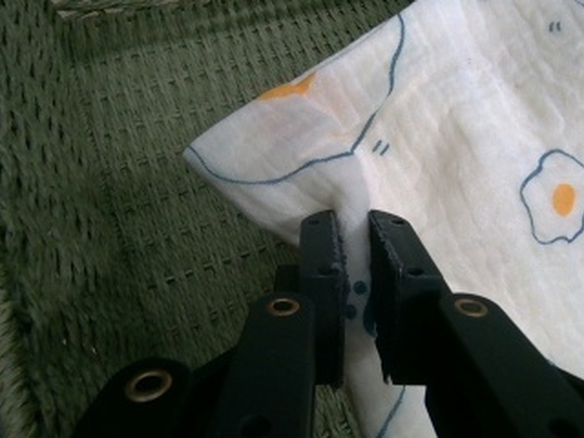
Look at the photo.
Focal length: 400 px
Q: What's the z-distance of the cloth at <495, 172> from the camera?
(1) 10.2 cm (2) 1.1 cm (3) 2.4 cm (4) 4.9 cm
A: 1
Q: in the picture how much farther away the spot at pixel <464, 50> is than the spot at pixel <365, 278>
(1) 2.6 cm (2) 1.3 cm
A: 1
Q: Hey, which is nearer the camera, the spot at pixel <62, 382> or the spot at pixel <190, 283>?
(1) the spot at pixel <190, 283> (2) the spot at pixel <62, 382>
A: 2
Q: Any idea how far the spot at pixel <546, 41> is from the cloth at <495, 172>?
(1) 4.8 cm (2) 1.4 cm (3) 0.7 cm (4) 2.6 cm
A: 1
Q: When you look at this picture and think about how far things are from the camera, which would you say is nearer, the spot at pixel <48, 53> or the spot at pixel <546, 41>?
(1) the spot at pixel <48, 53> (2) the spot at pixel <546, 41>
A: 2
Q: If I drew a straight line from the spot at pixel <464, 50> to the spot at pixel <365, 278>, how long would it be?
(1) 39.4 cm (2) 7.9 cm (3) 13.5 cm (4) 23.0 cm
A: 2
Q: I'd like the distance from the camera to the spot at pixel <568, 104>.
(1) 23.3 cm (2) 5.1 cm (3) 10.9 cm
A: 3
